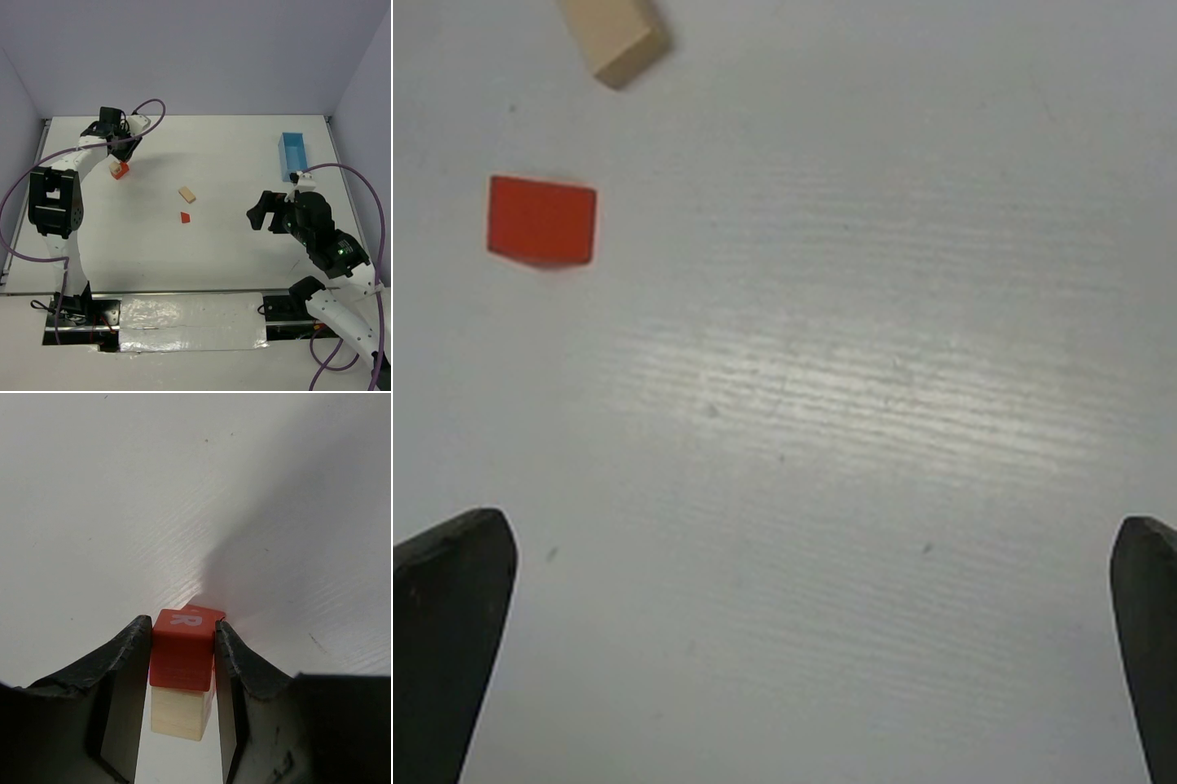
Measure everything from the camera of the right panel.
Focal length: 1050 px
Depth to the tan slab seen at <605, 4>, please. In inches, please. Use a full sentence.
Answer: The tan slab seen at <605, 4> appears at a camera distance of 15.3 inches.
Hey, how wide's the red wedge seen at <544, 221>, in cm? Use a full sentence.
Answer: To grasp the red wedge seen at <544, 221>, the gripper must open about 3.9 centimeters.
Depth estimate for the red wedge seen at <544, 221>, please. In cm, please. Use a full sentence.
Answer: Measured from the camera, the red wedge seen at <544, 221> is 38.9 centimeters away.
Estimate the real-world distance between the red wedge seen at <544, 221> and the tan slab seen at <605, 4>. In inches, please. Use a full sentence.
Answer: Measured point to point, the red wedge seen at <544, 221> and the tan slab seen at <605, 4> are 3.3 inches apart.
